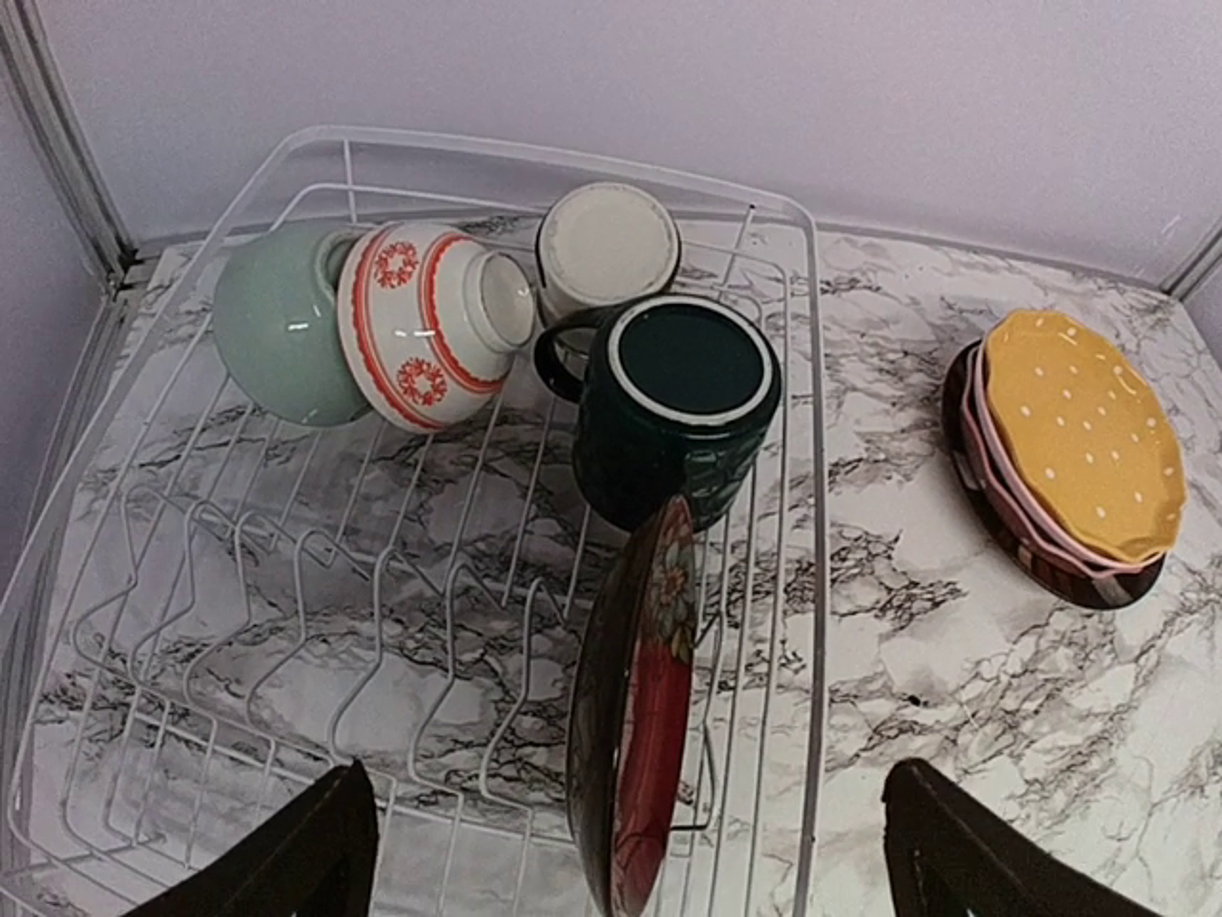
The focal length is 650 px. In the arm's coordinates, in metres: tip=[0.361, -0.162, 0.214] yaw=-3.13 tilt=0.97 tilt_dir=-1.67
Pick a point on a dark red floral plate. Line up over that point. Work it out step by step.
Dark red floral plate: at (604, 772)
Where the gripper would land: (590, 812)
Offset right in the image ≈ 0.003 m
Offset up in the image ≈ 0.010 m
Image right, in the arm's axes = (cos(yaw), sin(yaw)) = (cos(-3.13), sin(-3.13)) = (-1.000, -0.012)
Image up, in the arm's axes = (-sin(yaw), cos(yaw)) = (0.012, -1.000)
Move = offset right · image right + offset up · image up = 0.003 · (-1.000, -0.012) + 0.010 · (0.012, -1.000) = (-0.003, -0.010) m
New position = tip + move = (0.361, -0.162) + (-0.003, -0.010) = (0.358, -0.172) m
Distance to move = √((-0.003)² + (-0.010)²) = 0.010 m
Already lined up (within 0.02 m)? 0.010 < 0.02, so yes
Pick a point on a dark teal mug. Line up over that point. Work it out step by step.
Dark teal mug: at (676, 396)
Where the gripper would land: (590, 812)
Offset right in the image ≈ 0.036 m
Offset up in the image ≈ 0.153 m
Image right, in the arm's axes = (cos(yaw), sin(yaw)) = (cos(-3.13), sin(-3.13)) = (-1.000, -0.012)
Image up, in the arm's axes = (-sin(yaw), cos(yaw)) = (0.012, -1.000)
Move = offset right · image right + offset up · image up = 0.036 · (-1.000, -0.012) + 0.153 · (0.012, -1.000) = (-0.034, -0.153) m
New position = tip + move = (0.361, -0.162) + (-0.034, -0.153) = (0.327, -0.315) m
Distance to move = √((-0.034)² + (-0.153)²) = 0.157 m
Already lined up (within 0.02 m)? 0.157 ≥ 0.02, so no
